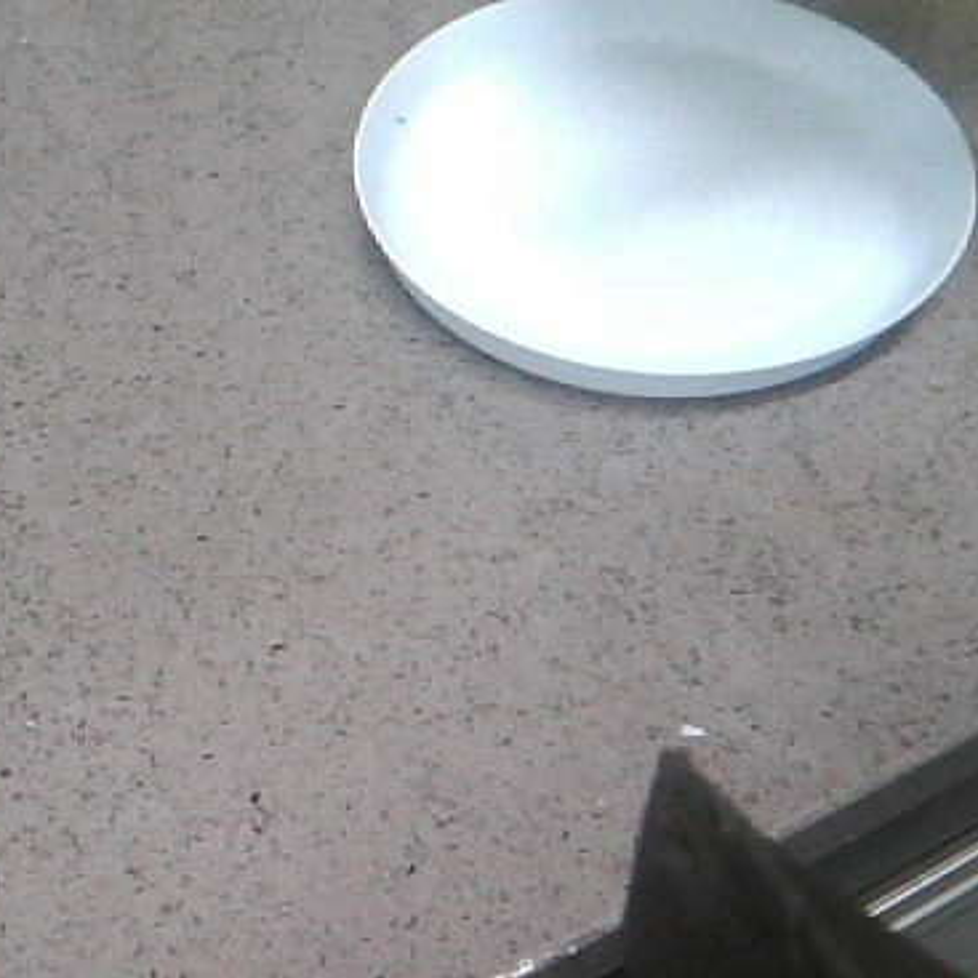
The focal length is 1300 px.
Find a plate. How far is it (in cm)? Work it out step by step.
Pixel: (643, 198)
Opposite edges: (361, 198), (974, 198)
Size in pixels = 974 - 361 = 613 px
Physical size ≈ 17.9 cm
Distance from the camera = focal length × physical size / size in pixels = 1300 × 17.9 / 613 = 38.0 cm
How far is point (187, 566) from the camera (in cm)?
34.3
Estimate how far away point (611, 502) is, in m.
0.35
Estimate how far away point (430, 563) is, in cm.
34.0
